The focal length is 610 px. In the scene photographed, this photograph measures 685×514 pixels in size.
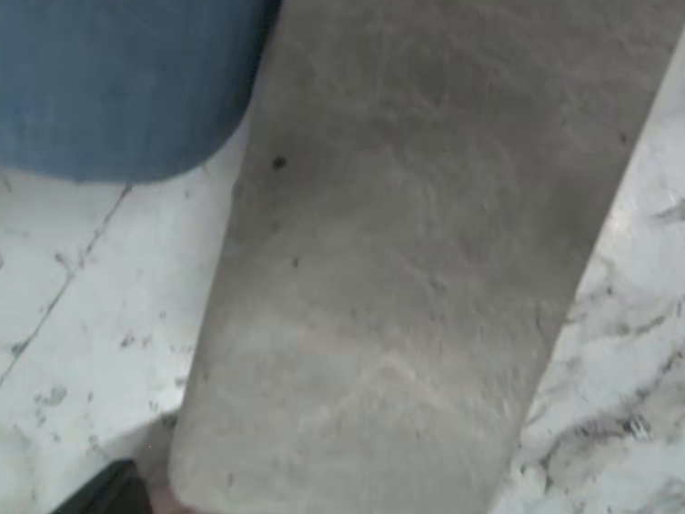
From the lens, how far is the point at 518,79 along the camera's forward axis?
0.314 ft

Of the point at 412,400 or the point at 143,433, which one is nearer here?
the point at 412,400

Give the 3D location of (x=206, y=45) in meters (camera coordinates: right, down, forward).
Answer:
(-0.022, -0.033, 0.102)

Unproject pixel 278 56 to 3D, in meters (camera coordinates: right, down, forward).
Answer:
(-0.010, -0.030, 0.097)

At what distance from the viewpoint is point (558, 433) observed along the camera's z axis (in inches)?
6.57

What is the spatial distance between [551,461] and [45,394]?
12.9cm

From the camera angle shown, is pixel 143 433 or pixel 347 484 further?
pixel 143 433

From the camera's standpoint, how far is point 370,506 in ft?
0.43

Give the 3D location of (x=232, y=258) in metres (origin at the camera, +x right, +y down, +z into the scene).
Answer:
(-0.018, 0.000, 0.111)

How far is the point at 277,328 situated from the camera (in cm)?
11.6

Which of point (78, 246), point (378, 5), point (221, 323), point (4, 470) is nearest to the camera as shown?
point (378, 5)

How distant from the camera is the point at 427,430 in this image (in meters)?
0.12

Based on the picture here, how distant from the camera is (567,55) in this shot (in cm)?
9.4

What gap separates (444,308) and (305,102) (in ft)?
0.14

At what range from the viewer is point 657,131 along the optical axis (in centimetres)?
13.2

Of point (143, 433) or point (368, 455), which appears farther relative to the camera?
point (143, 433)

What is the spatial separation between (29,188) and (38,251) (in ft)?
0.04

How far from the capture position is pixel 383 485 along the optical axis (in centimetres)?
12.9

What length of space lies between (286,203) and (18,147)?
44 millimetres

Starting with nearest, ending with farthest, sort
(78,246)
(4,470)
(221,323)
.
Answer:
(221,323) < (78,246) < (4,470)

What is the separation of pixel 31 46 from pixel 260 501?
0.09 meters

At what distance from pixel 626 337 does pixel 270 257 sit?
0.10 meters

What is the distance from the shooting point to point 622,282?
14.8 centimetres
